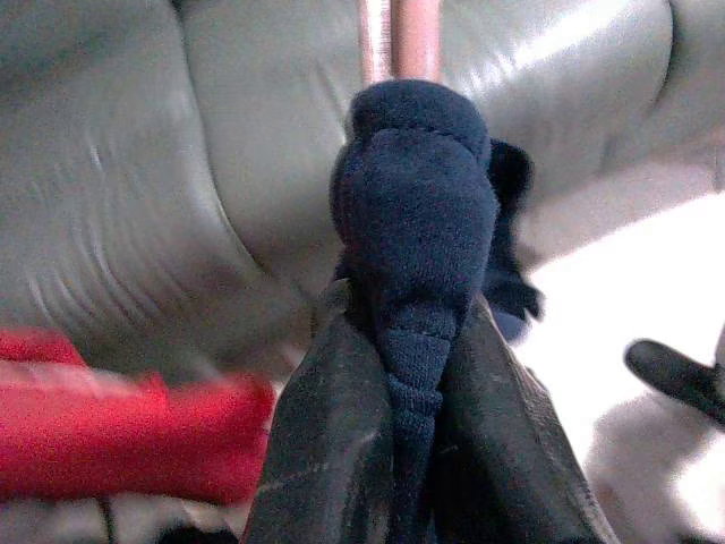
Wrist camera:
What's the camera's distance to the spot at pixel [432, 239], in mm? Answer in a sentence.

The spot at pixel [432, 239] appears at a camera distance of 63 mm.

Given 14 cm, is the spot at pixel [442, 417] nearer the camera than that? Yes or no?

Yes

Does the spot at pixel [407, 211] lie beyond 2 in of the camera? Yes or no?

Yes

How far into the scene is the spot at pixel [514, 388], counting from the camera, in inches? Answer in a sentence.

The camera is separated from the spot at pixel [514, 388] by 2.4 in.

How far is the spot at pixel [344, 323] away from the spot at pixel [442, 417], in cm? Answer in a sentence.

The actual distance between the spot at pixel [344, 323] and the spot at pixel [442, 417] is close to 2.0 cm.

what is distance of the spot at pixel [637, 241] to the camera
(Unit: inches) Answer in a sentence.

The camera sees the spot at pixel [637, 241] at a depth of 29.3 in.

